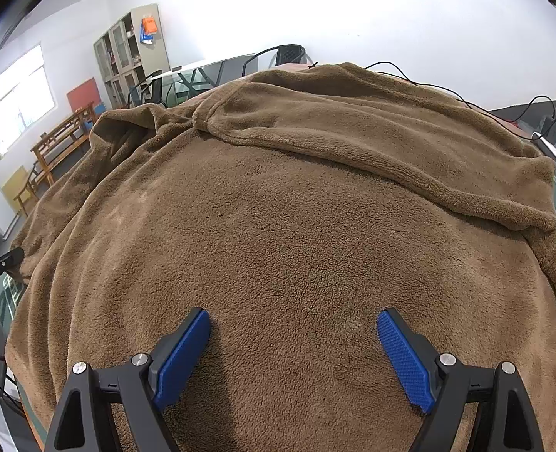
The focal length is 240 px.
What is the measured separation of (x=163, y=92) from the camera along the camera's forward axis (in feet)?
7.564

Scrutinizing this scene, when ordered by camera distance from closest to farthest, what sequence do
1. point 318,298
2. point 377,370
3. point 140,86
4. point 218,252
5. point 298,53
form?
point 377,370
point 318,298
point 218,252
point 298,53
point 140,86

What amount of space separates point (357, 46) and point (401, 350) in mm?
2111

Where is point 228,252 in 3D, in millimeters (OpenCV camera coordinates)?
(-31, 17, 147)

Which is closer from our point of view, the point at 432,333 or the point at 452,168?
the point at 432,333

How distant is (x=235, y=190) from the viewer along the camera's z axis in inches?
7.27

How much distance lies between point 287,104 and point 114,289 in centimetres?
26.0

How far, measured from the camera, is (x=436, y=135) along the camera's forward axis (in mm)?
215

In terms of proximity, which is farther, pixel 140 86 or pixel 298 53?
pixel 140 86

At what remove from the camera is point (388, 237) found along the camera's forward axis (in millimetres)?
140

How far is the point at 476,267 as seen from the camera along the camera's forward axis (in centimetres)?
11.5

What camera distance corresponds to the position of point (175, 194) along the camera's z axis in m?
0.192

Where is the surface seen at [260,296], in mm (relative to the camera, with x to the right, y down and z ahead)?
(-10, 38, 125)

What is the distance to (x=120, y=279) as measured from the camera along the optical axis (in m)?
0.141

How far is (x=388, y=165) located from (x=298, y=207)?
79 millimetres

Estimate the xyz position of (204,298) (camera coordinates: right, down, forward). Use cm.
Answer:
(-4.3, 4.0, 12.8)

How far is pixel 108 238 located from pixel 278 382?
0.599 ft

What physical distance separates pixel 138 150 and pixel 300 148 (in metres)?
0.201

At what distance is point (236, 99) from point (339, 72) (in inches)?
6.66

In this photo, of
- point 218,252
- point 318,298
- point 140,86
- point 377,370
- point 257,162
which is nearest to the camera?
point 377,370

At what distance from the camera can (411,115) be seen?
262 millimetres

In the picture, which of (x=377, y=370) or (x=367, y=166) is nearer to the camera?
(x=377, y=370)

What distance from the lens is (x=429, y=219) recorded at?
14.4 cm
